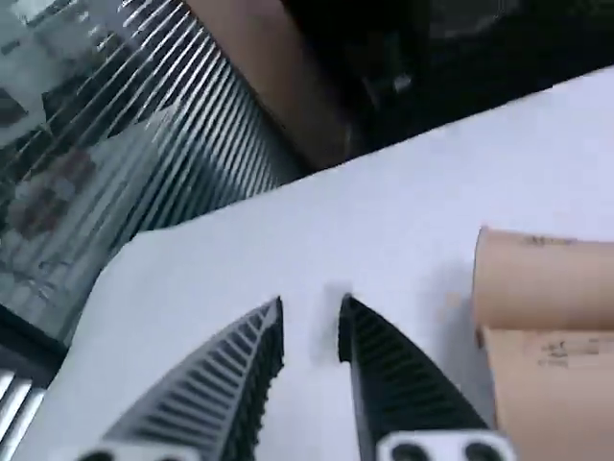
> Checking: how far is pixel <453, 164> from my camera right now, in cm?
~33.3 centimetres
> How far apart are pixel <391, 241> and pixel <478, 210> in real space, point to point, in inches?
~2.4 inches
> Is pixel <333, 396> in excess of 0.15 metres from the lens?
yes
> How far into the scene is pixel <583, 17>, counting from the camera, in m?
~0.666 metres
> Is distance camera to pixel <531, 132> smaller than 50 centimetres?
yes
